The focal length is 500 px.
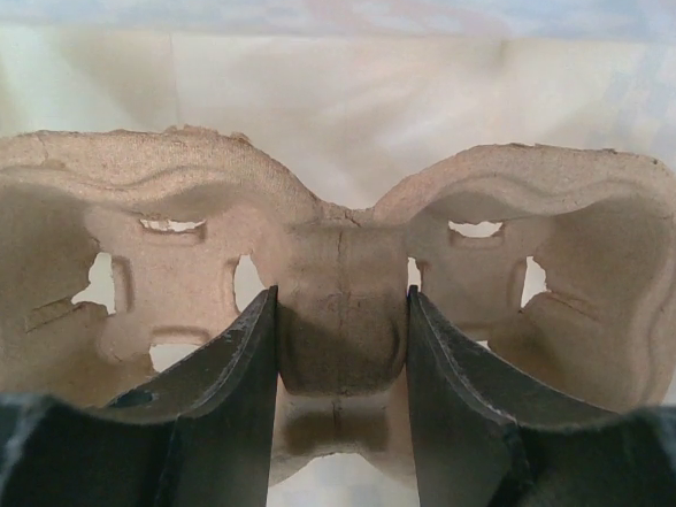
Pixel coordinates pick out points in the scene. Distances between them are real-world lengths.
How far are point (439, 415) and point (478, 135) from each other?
312mm

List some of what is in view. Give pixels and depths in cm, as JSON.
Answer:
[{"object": "brown moulded-pulp cup tray", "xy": [41, 233], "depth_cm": 14.8}]

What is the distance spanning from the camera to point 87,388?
16.1cm

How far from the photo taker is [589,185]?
134 mm

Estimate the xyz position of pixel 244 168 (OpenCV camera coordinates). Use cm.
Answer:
(-2.3, -2.1, 12.3)

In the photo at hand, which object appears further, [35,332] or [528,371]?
[528,371]

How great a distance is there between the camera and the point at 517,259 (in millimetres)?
171

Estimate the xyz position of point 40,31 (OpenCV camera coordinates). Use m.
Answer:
(-0.188, -0.140, 0.313)

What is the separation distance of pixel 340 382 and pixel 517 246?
3.12 inches

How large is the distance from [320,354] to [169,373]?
0.174 ft

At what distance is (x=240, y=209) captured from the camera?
15.0 centimetres

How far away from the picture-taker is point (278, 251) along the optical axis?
13.6 centimetres

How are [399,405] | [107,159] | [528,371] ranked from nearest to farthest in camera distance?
[107,159]
[399,405]
[528,371]

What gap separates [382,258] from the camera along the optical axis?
0.428ft

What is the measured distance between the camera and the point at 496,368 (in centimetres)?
8.8

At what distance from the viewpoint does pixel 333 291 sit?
13.1 cm

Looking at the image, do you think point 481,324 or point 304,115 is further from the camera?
point 304,115

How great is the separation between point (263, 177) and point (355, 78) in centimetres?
24.8
